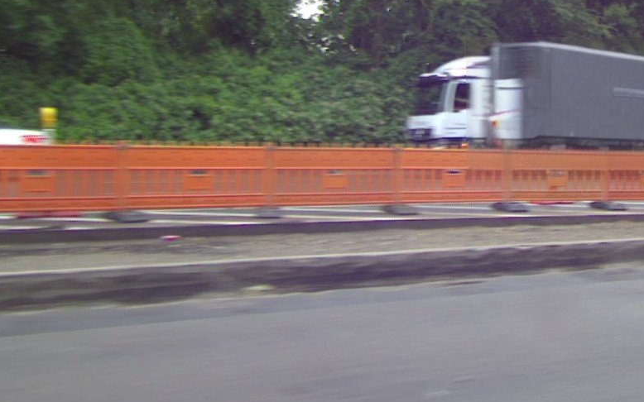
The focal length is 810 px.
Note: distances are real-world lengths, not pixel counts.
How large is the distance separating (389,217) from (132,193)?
12.4 ft

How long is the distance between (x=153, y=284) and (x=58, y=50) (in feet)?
65.6

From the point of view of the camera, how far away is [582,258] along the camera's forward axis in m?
10.0

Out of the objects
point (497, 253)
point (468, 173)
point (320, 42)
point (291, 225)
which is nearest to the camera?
point (497, 253)

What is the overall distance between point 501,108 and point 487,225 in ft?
35.9

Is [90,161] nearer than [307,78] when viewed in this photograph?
Yes

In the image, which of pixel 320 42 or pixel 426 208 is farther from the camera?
pixel 320 42

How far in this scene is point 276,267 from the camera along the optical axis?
8.70 m

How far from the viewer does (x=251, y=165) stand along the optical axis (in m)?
13.4

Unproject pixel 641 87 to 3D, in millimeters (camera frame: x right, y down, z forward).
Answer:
(10164, -3454, 24653)

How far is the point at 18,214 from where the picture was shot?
12446 millimetres

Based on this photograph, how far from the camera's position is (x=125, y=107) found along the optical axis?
2524cm

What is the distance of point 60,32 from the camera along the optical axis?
88.4 ft

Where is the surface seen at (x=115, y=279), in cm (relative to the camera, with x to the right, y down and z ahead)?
(-186, 69, 819)

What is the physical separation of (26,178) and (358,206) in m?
4.92

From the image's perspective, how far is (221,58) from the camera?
2801 centimetres

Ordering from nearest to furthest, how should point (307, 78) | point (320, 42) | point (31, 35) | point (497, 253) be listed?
point (497, 253) < point (31, 35) < point (307, 78) < point (320, 42)

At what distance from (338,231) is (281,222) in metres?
0.88

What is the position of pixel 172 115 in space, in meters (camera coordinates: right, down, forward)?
(-4.36, -2.50, 25.73)

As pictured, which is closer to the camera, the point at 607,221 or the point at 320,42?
the point at 607,221

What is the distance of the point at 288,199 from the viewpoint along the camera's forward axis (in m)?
13.5

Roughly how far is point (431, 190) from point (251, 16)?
17305 mm

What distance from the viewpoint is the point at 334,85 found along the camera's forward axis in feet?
90.6
